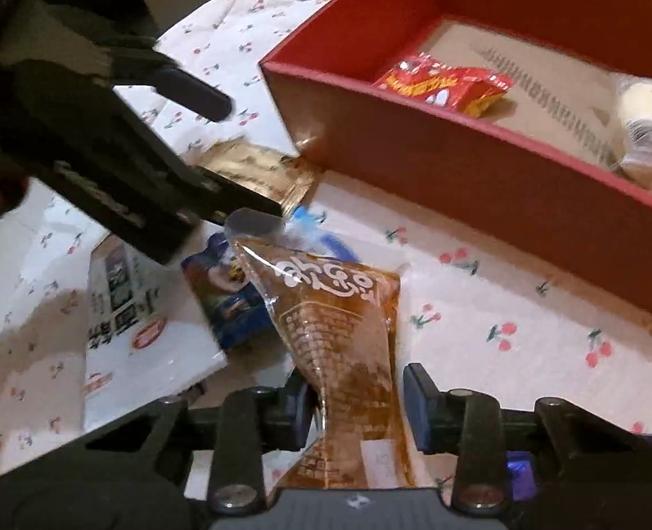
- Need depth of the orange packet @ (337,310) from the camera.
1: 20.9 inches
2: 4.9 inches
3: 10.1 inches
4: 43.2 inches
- 2
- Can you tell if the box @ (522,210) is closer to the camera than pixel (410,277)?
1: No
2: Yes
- 2
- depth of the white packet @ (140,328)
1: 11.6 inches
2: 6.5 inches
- 2
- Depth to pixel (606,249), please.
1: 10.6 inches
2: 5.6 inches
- 2
